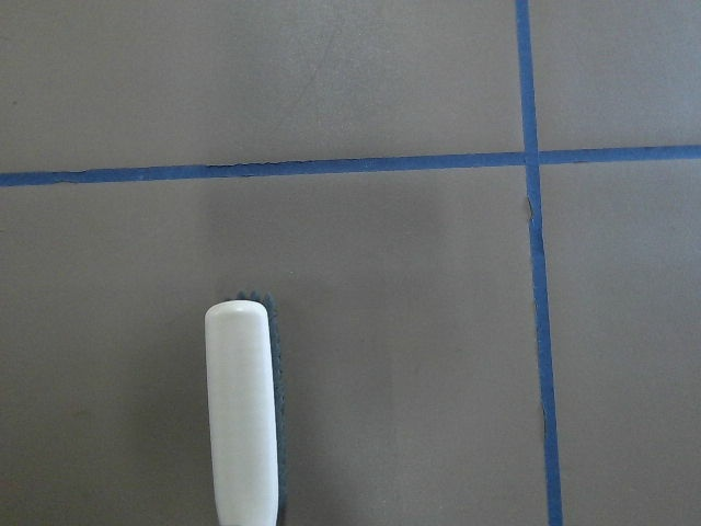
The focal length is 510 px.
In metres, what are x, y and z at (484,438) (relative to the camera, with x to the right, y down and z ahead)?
(0.095, 0.128, 0.364)

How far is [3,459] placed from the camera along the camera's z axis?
0.360 m

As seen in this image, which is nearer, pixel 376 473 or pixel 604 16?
pixel 376 473

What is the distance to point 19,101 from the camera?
375 millimetres

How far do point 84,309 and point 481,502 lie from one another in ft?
1.041

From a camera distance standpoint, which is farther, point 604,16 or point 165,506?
point 604,16

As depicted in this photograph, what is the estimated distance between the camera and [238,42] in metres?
0.380

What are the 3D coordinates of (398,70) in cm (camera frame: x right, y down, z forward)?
(3.5, -14.3, 38.0)

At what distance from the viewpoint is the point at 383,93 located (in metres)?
0.379

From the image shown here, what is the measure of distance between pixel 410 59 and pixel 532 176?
0.417ft

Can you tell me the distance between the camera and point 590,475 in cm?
36.3

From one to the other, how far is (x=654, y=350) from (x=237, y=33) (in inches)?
15.28

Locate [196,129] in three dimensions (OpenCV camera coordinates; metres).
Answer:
(-0.115, -0.098, 0.376)

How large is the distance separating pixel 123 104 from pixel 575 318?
36.9 cm

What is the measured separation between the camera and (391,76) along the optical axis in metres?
0.380

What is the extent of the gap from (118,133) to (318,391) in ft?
0.789

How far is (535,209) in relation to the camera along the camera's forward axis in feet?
1.230

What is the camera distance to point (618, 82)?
382 millimetres

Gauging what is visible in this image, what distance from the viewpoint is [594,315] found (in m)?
0.371

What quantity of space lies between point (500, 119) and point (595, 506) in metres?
0.289
